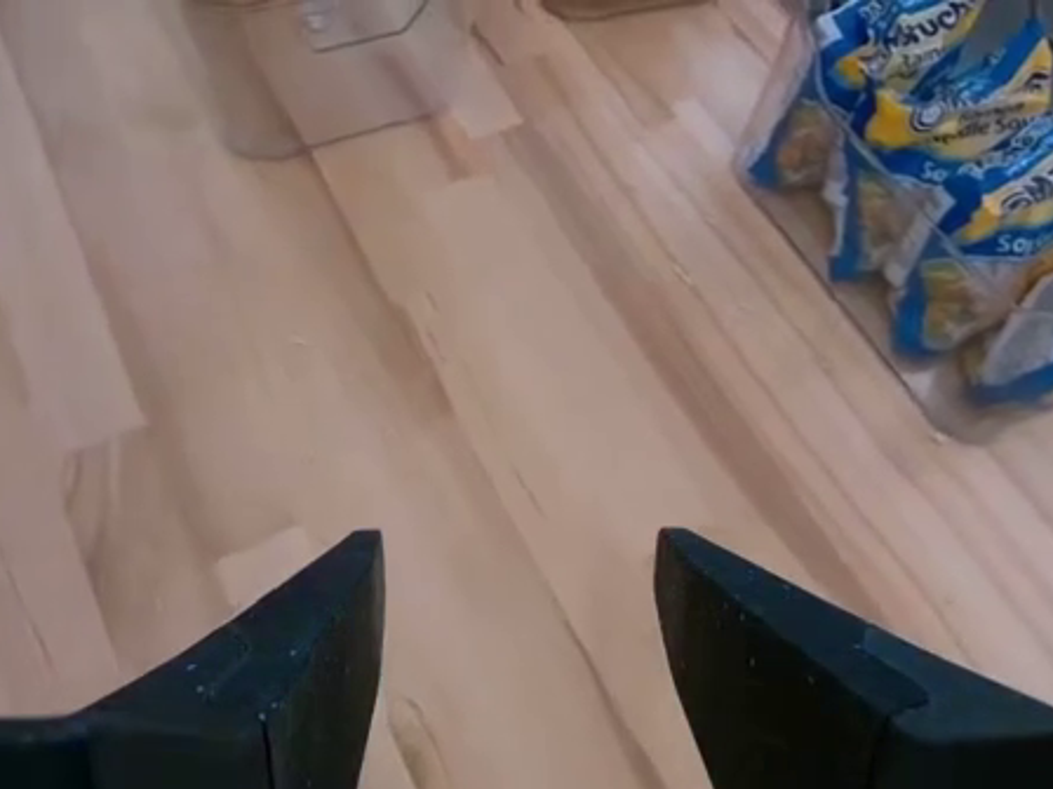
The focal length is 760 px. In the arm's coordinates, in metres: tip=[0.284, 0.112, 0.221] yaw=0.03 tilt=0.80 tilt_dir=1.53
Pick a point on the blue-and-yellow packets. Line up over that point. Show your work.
Blue-and-yellow packets: at (983, 191)
Spot straight below the gripper: (443, 709)
Offset right in the picture: about 0.254 m
Offset up in the picture: about 0.228 m
Picture right, in the arm's axes = (cos(yaw), sin(yaw)) = (cos(0.03), sin(0.03)) = (1.000, 0.030)
Picture up, in the arm's axes = (-sin(yaw), cos(yaw)) = (-0.030, 1.000)
Move = offset right * picture right + offset up * picture up = 0.254 * (1.000, 0.030) + 0.228 * (-0.030, 1.000) = (0.247, 0.236) m
New position = tip + move = (0.284, 0.112) + (0.247, 0.236) = (0.531, 0.348) m
Length of the move = sqrt(0.247^2 + 0.236^2) = 0.342 m
Lined up to begin with (within 0.02 m)? 0.342 >= 0.02, so no
